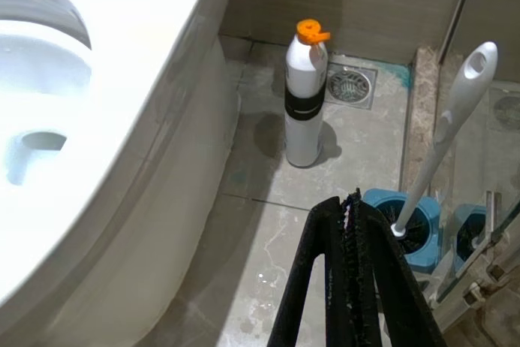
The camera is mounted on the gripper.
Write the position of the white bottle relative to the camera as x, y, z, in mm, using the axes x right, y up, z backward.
(15, 214, -636)
